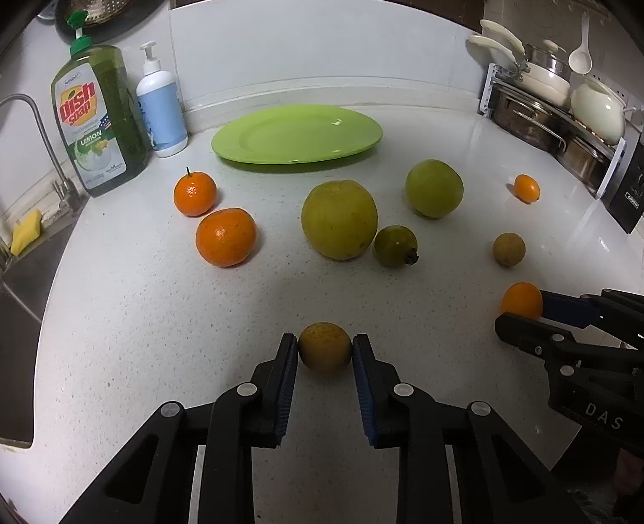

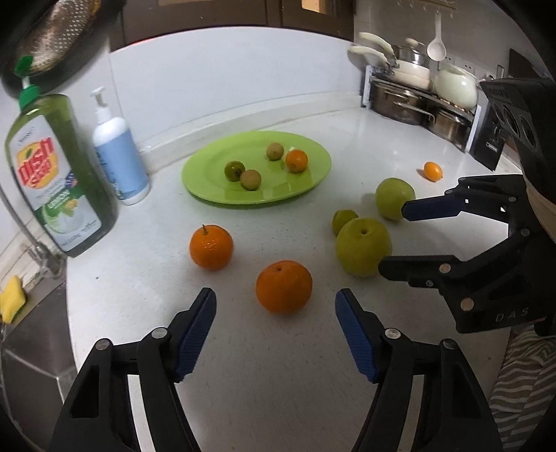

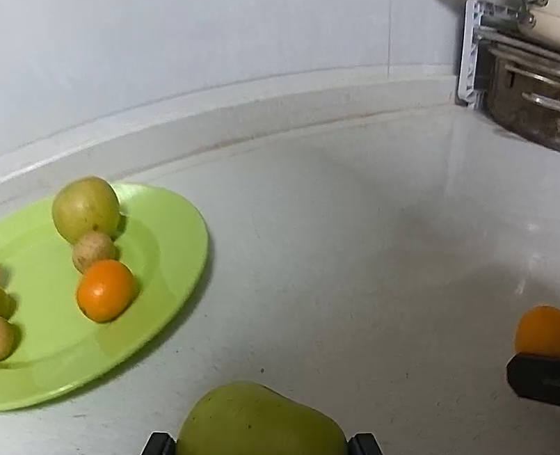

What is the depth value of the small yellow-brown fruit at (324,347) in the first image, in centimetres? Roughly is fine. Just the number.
11
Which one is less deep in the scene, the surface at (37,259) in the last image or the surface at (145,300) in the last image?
surface at (145,300) in the last image
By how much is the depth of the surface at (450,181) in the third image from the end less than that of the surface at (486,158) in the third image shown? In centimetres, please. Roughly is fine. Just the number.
25
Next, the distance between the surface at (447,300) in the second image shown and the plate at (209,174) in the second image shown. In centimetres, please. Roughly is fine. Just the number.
31
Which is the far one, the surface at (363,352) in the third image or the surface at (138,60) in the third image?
surface at (138,60) in the third image
